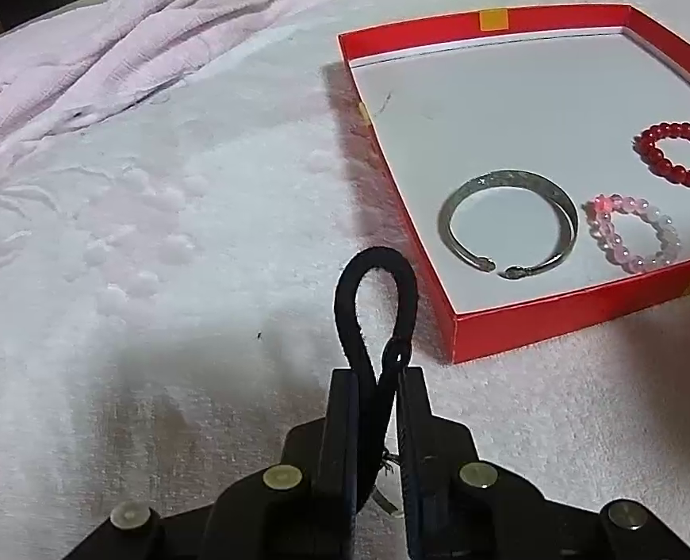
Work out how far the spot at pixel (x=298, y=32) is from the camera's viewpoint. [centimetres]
Along the camera's viewing axis, the spot at pixel (x=298, y=32) is 43.7 centimetres out.

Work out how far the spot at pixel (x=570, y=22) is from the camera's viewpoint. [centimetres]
Along the camera's viewing axis, the spot at pixel (x=570, y=22) is 33.6 centimetres out.

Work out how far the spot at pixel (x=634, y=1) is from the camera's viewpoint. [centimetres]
Along the camera's viewing axis, the spot at pixel (x=634, y=1) is 41.6 centimetres out.

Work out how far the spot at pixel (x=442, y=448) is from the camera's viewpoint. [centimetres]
Along the camera's viewing axis, the spot at pixel (x=442, y=448) is 8.9 centimetres out.

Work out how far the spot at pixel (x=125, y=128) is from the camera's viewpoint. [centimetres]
Along the camera's viewing axis, the spot at pixel (x=125, y=128) is 36.9 centimetres out.

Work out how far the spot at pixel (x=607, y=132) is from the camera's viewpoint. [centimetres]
Along the camera's viewing axis, the spot at pixel (x=607, y=132) is 25.4 centimetres out.

